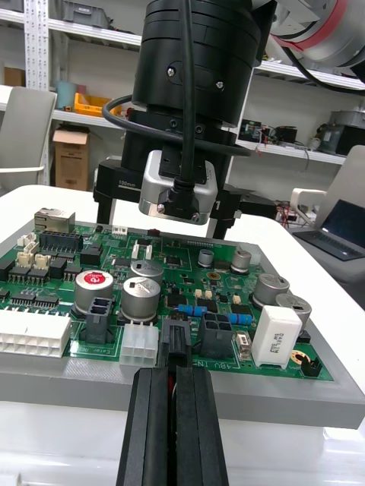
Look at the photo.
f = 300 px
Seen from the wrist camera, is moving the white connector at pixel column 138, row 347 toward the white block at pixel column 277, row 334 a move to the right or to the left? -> right
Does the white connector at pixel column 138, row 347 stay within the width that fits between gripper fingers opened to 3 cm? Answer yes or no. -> yes
